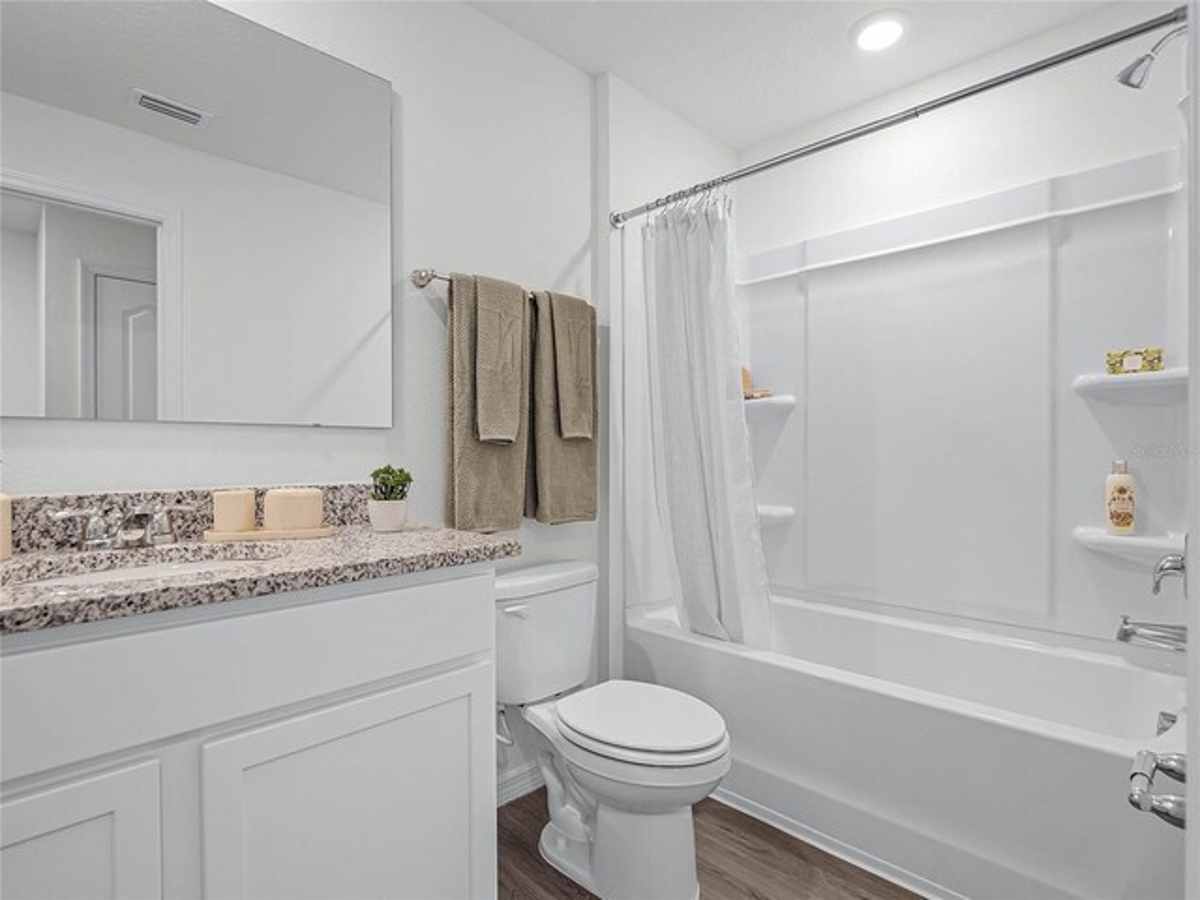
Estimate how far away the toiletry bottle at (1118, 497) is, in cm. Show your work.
Opposite edges: (1120, 459), (1120, 534)
True span ≈ 22.2 cm
Span in pixels = 534 - 459 = 75 px
Focal length ≈ 650 px
Depth = focal length * true span / span in pixels = 650 * 22.2 / 75 = 192.4 cm
